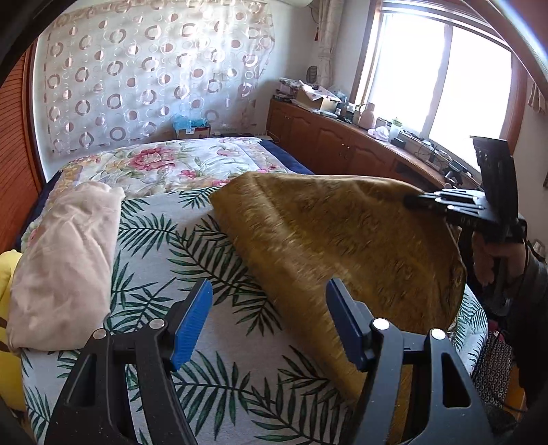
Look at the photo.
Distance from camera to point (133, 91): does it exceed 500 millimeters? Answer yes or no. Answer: Yes.
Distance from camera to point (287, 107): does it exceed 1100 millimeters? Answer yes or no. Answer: Yes.
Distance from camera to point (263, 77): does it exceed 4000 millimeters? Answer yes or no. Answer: No.
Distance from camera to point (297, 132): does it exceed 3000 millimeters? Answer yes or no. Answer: No.
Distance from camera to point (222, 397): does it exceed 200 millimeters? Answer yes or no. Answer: No.
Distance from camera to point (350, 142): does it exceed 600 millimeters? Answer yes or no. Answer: Yes.
